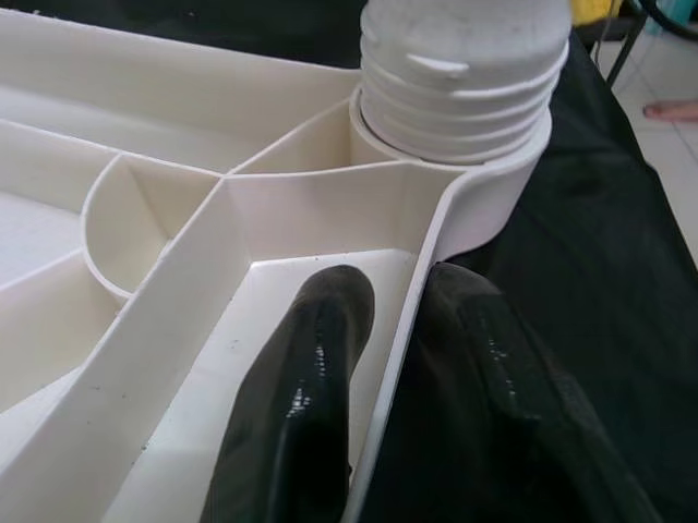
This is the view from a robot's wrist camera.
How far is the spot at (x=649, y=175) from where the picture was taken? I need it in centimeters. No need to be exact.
17
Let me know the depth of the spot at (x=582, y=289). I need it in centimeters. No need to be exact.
14
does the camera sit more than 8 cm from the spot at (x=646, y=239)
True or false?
true
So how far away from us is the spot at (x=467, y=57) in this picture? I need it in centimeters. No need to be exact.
9
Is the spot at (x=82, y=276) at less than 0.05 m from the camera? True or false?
false
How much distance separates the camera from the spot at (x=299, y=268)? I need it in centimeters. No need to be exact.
14
